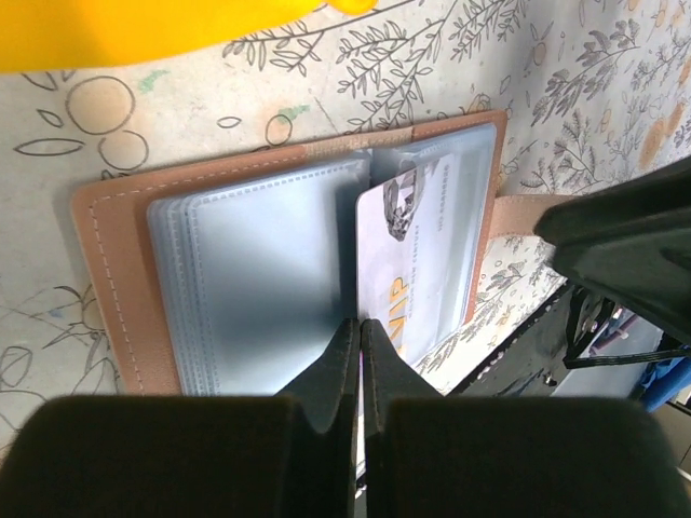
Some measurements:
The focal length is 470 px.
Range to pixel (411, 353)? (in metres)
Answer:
roughly 0.193 metres
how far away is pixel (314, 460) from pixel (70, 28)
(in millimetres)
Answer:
roughly 69 millimetres
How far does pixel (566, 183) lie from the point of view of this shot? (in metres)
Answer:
roughly 0.260 metres
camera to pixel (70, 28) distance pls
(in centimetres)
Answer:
roughly 6.9 centimetres
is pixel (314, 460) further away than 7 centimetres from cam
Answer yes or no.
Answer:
no
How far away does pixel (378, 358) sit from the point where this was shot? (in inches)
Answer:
roughly 4.1 inches
